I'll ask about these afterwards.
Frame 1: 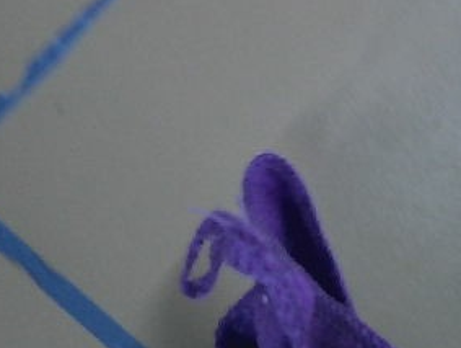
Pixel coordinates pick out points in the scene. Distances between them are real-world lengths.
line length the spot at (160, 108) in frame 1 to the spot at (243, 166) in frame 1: 48 mm
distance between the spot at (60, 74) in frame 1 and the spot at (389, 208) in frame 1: 165 mm
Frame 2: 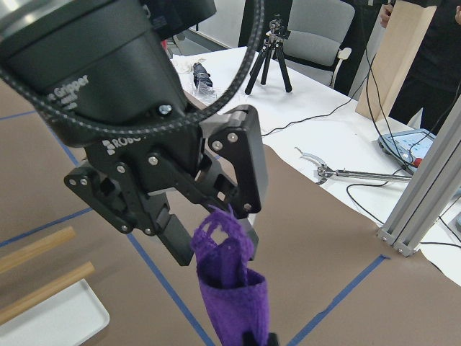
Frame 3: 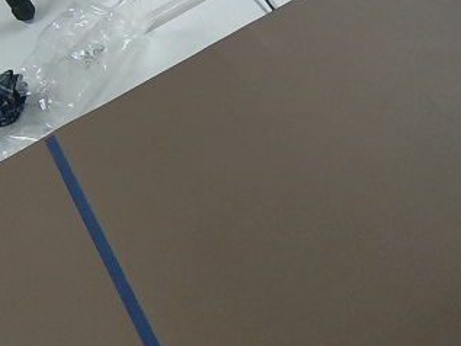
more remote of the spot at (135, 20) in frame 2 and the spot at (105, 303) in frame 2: the spot at (105, 303) in frame 2
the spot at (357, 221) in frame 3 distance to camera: 495 mm
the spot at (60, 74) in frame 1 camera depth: 362 mm
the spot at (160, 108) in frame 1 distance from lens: 356 mm
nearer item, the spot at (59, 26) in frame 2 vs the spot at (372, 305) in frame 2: the spot at (59, 26) in frame 2
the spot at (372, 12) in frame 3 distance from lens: 623 mm
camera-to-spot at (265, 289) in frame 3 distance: 474 mm
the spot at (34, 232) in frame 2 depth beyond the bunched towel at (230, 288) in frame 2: 408 mm
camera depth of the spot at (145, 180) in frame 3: 547 mm
